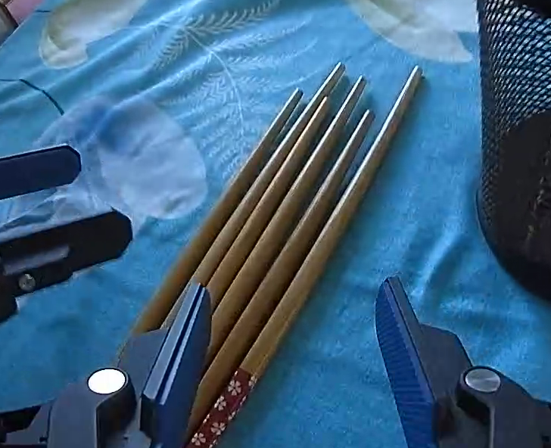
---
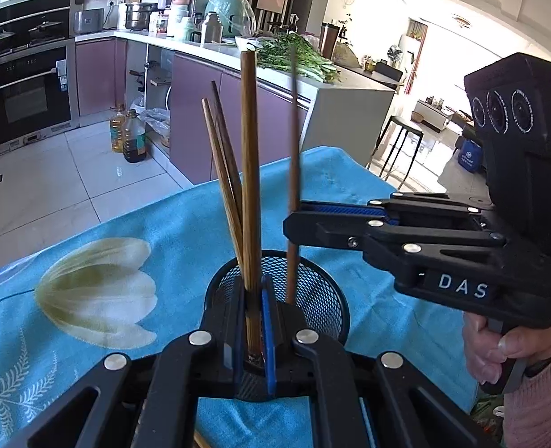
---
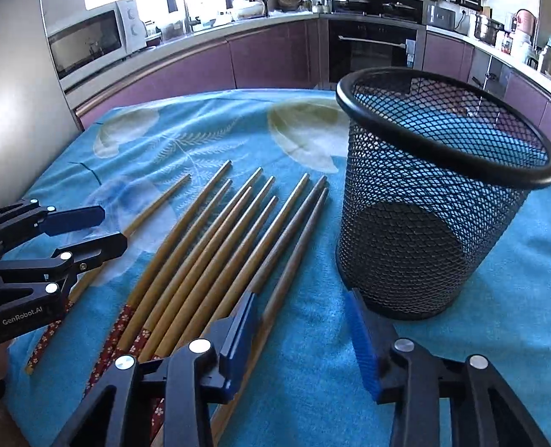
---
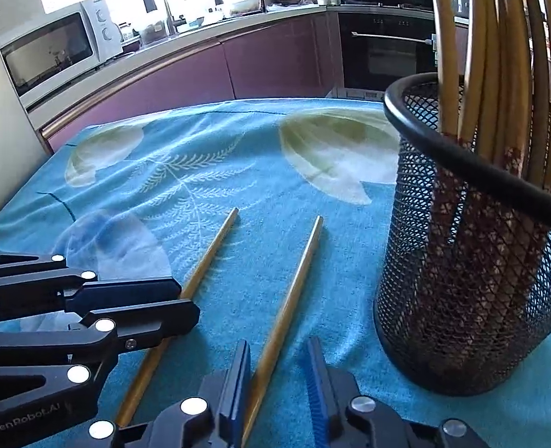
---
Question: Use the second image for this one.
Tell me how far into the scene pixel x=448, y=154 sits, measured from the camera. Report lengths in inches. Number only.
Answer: 143

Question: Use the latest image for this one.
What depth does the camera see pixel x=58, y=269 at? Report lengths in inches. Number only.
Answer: 5

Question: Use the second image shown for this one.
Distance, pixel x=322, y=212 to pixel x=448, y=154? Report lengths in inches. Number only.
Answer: 179

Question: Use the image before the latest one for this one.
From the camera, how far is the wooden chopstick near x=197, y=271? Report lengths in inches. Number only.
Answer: 6

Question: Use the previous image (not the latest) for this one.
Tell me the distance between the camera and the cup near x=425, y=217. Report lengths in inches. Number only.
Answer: 3

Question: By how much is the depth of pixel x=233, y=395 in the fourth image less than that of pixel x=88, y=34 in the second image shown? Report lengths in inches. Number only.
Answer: 51

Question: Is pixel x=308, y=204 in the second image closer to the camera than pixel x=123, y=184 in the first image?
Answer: Yes

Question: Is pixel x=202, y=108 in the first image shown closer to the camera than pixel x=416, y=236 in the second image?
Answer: No

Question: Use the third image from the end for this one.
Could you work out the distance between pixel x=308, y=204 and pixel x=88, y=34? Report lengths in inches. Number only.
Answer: 94

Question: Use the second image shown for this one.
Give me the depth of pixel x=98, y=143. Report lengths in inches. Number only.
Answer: 66

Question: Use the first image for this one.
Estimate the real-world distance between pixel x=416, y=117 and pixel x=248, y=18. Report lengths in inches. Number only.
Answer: 6

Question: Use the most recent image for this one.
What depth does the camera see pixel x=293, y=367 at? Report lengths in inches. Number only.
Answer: 5

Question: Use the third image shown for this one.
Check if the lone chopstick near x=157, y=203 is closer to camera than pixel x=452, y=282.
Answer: No

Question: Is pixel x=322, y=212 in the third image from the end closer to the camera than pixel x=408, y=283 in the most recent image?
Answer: No

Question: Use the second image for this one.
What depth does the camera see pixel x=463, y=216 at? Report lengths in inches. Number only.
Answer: 5

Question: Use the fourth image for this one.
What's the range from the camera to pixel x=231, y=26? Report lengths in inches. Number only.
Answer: 39

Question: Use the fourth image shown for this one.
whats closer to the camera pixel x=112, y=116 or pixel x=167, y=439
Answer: pixel x=167, y=439

